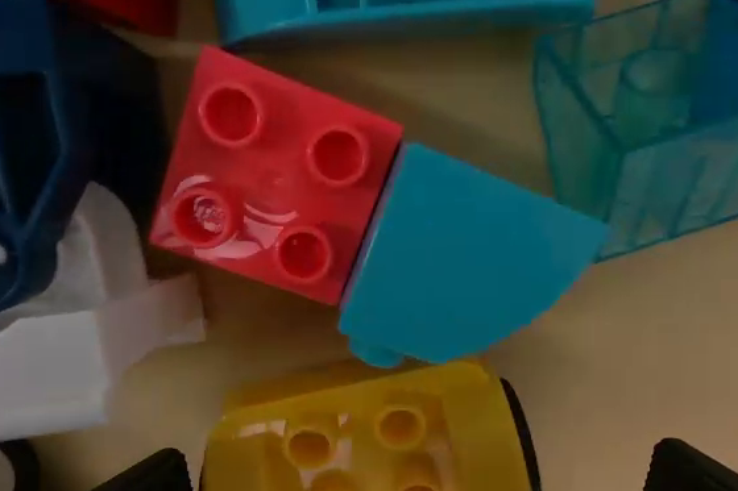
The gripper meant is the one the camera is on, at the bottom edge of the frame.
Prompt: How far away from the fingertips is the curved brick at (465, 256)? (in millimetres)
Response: 43

